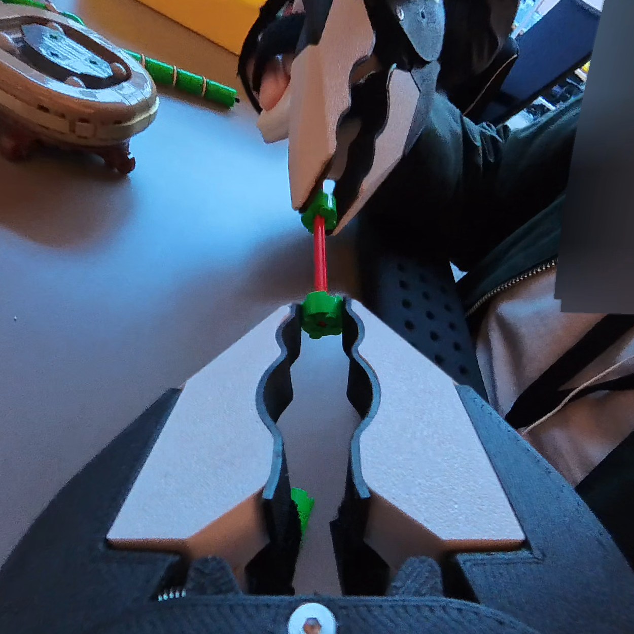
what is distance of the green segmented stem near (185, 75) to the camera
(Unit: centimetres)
Roughly 38.7 cm
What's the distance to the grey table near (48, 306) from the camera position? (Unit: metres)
Roughly 0.205 m
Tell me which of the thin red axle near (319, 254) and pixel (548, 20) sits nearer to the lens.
The thin red axle near (319, 254)
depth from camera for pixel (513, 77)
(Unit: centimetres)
Roughly 116.9 cm
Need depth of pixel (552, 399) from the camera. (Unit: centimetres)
Roughly 25.9 cm
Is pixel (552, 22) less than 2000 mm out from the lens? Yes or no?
Yes
